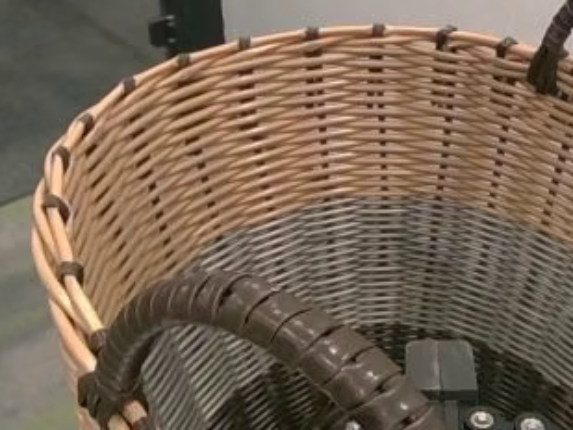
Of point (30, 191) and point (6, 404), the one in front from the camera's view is point (6, 404).
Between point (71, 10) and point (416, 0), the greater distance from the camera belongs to point (71, 10).
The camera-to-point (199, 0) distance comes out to 197 cm.
